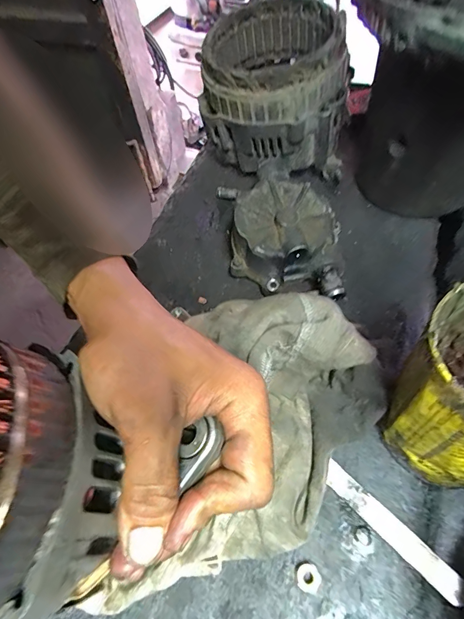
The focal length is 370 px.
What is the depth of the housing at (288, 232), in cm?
31.1
